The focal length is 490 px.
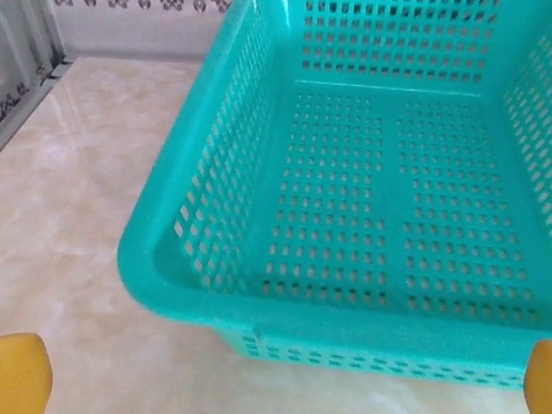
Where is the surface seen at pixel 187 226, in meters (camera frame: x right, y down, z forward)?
(-0.042, 0.009, 0.233)

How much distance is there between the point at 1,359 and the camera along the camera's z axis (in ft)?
0.27

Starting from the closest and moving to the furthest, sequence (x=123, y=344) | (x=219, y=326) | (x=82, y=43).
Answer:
1. (x=219, y=326)
2. (x=123, y=344)
3. (x=82, y=43)

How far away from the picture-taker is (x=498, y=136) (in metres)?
0.40

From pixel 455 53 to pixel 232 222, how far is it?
268mm

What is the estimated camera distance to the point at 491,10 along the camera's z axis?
1.310ft

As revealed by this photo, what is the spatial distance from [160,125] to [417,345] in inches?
12.55

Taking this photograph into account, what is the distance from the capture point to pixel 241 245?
0.31 meters

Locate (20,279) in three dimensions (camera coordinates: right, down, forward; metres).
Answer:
(-0.164, 0.046, 0.312)

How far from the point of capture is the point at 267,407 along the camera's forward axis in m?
0.26

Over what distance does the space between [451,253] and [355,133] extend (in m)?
0.14

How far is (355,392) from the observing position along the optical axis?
0.26m

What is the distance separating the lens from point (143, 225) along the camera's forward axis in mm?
203

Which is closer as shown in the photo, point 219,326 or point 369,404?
point 219,326

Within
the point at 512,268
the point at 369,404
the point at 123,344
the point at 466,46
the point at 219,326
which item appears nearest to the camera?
the point at 219,326

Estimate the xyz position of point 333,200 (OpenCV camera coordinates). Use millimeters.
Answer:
(42, -5, 350)

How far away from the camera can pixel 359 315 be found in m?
0.17

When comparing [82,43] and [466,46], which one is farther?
[82,43]

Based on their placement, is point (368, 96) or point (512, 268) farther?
point (368, 96)

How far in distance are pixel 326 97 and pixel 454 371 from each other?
0.27 m

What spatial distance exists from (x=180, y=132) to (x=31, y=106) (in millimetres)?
300

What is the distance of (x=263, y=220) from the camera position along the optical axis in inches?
13.27

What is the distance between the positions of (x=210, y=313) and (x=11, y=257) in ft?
0.70
